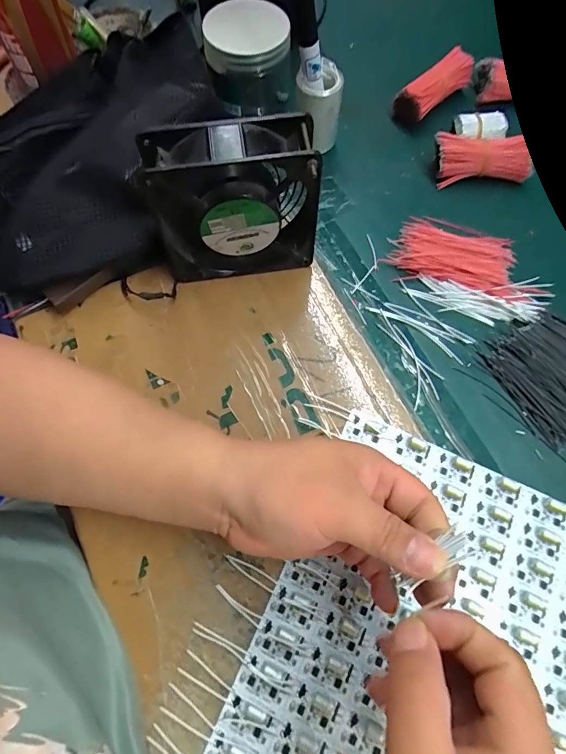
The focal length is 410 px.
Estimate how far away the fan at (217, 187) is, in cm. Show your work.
Edges: (137, 182), (320, 182)
Physical size ≈ 14.2 cm
Apparent size = 320 - 137 = 183 px
Depth = focal length * physical size / apparent size = 410 * 14.2 / 183 = 31.8 cm
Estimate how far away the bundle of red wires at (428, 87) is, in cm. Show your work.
Edges: (393, 119), (472, 56)
Physical size ≈ 10.5 cm
Apparent size = sqrt((472 - 393)^2 + (119 - 56)^2) = 101 px
Depth = focal length * physical size / apparent size = 410 * 10.5 / 101 = 42.6 cm
